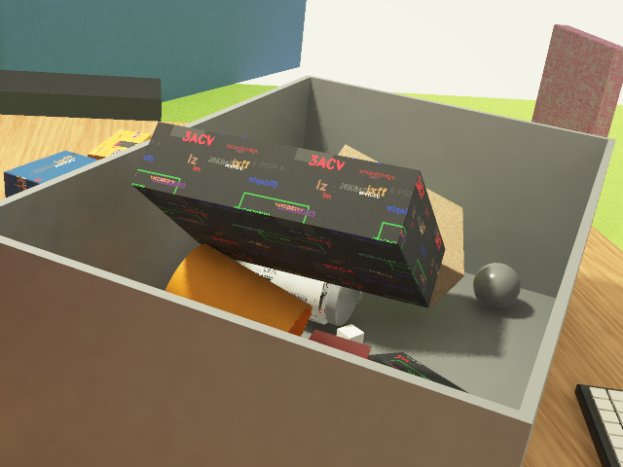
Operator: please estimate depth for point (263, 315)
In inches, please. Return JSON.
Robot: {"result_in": 25.4}
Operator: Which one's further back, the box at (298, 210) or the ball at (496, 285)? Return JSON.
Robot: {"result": "ball"}
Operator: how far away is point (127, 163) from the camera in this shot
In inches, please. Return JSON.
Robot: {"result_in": 26.9}
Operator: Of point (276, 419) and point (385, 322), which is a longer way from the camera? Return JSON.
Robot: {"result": "point (385, 322)"}
